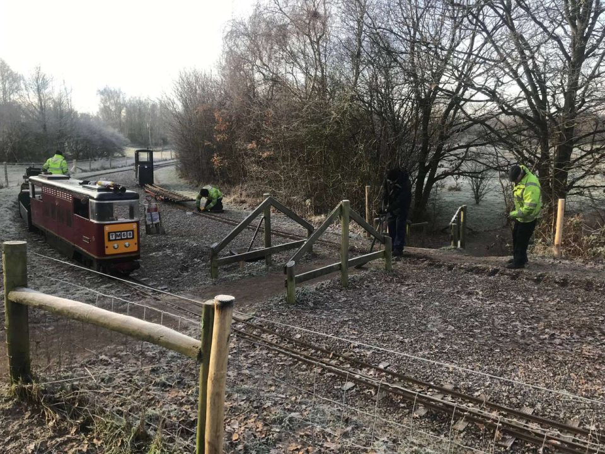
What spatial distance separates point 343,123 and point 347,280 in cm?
912

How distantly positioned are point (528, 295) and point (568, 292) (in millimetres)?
673

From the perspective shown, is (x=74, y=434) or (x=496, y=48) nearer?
(x=74, y=434)

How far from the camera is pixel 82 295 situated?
316 inches

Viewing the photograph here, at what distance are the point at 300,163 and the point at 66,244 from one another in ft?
32.7

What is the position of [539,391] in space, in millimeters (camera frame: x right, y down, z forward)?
(2418, 1678, 4715)

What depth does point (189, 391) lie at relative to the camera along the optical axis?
4.46 meters

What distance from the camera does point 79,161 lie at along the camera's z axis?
4306cm

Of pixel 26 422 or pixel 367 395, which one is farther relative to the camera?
pixel 367 395

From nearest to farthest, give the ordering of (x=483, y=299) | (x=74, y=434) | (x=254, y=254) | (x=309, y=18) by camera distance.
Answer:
(x=74, y=434) < (x=483, y=299) < (x=254, y=254) < (x=309, y=18)

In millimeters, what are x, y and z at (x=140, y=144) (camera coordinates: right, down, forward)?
(-25793, -13223, 73625)

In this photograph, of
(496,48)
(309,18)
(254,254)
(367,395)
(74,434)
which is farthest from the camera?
(309,18)

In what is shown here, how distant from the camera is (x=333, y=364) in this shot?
5.34m

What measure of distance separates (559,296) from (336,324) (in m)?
3.88

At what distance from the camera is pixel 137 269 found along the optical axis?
1037 centimetres

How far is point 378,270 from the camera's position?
9609 millimetres

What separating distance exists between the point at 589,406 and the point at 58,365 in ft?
16.6

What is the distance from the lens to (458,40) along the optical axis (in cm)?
1438

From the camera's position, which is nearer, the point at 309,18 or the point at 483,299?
the point at 483,299

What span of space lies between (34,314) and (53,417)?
1699 mm

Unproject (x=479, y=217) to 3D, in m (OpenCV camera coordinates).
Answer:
(7.78, -0.40, 20.23)

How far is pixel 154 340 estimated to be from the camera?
10.2 feet

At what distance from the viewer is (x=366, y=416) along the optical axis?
4328 mm
